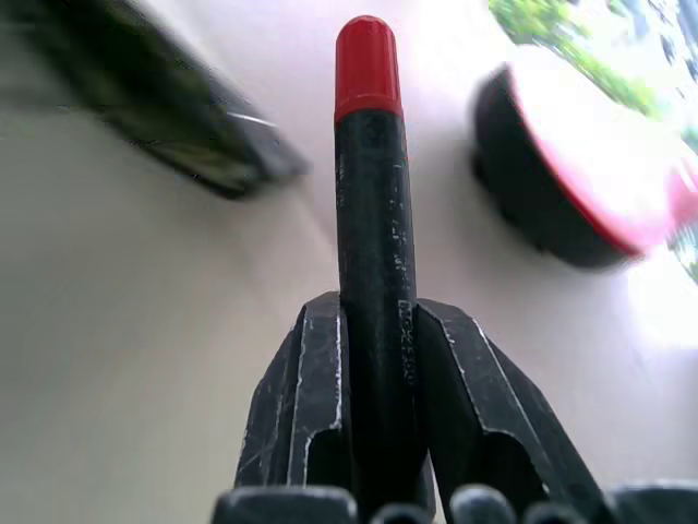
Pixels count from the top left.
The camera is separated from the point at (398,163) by 9.8 centimeters.
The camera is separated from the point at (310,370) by 6.3 centimeters.
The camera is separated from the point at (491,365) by 6.5 centimeters.
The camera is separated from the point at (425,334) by 8.0 centimeters.
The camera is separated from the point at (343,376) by 6.2 centimeters.
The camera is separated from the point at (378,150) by 9.7 centimeters.
